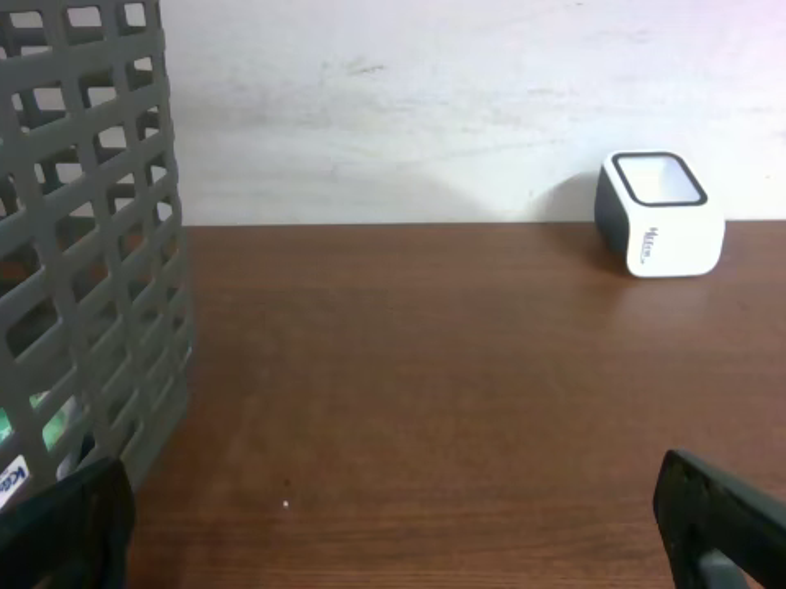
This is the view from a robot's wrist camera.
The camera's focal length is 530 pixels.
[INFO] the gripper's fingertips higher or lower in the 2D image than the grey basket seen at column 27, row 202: lower
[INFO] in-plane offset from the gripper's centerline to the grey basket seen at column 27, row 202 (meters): left 0.121, up 0.024
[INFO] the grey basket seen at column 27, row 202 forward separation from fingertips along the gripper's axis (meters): 0.098
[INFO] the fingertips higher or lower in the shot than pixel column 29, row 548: higher
